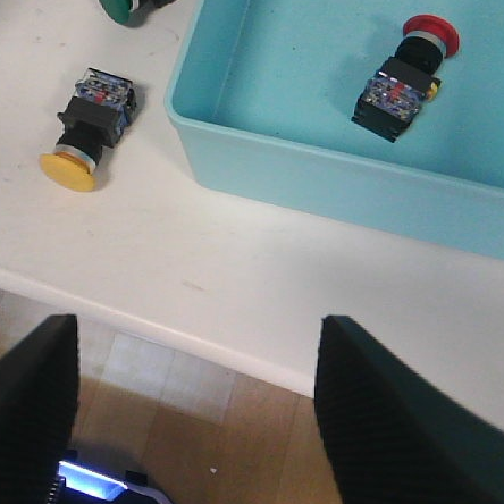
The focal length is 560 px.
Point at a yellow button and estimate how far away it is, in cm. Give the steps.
Position in the image: (63, 168)
Edge pixels: (40, 157), (95, 184)
Apparent size = √((95 - 40)² + (184 - 157)²) = 61 px
Real size ≈ 3.7 cm
Depth = focal length · real size / apparent size = 560 · 3.7 / 61 = 34.0 cm
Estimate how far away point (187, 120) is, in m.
0.278
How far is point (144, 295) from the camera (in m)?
0.353
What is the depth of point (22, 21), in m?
0.428
